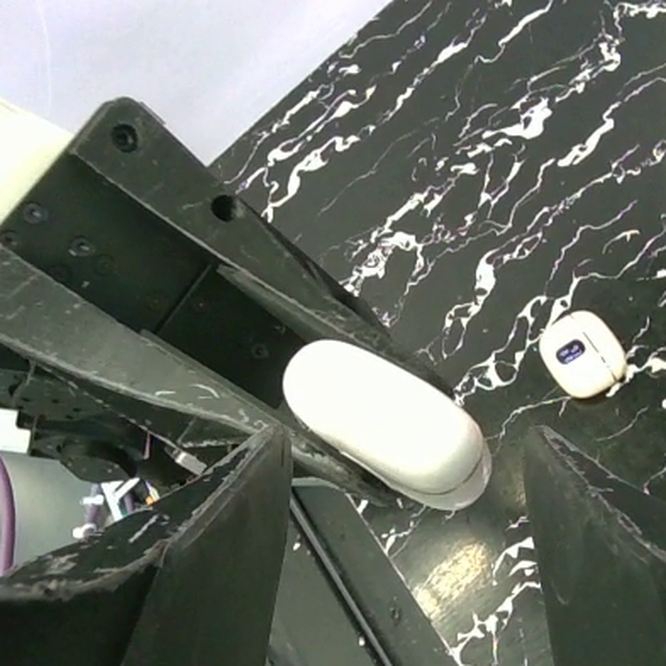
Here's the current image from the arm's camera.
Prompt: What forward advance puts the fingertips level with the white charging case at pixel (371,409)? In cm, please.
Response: About 0.5 centimeters.

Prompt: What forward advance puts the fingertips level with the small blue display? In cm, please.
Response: About 18.9 centimeters.

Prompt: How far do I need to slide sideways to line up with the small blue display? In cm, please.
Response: Right: 10.6 centimeters.

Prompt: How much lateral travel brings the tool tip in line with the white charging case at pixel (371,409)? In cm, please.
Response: Left: 0.7 centimeters.

